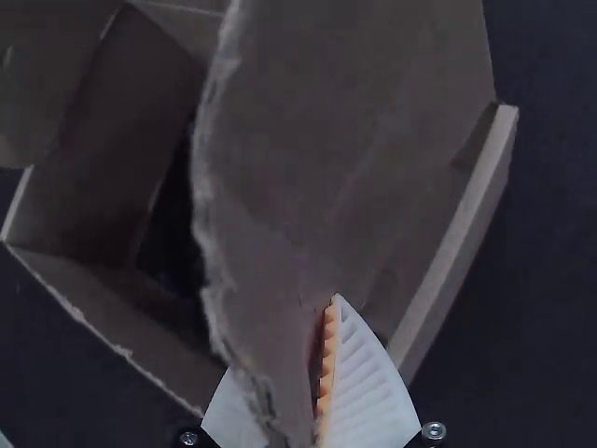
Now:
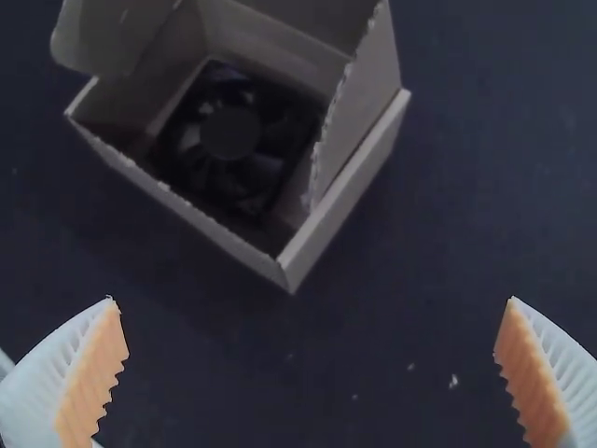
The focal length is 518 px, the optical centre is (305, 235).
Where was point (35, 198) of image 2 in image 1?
[46, 314]
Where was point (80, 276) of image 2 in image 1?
[113, 413]
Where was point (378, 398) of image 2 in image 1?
out of view
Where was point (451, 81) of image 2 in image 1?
[569, 31]
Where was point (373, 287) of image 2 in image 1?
[508, 394]
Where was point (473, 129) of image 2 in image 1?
out of view
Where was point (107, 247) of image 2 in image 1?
[135, 376]
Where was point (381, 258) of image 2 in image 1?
[516, 348]
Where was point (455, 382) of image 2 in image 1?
out of view
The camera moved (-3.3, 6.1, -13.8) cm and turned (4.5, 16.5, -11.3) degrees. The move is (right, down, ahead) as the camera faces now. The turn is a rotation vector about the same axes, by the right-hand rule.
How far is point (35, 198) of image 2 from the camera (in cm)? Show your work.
In image 1: (46, 314)
Lens distortion: too large to triangulate
Estimated depth ≈ 36.8 cm
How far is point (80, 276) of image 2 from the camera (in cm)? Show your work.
In image 1: (113, 413)
Lens distortion: too large to triangulate
Estimated depth ≈ 35.0 cm
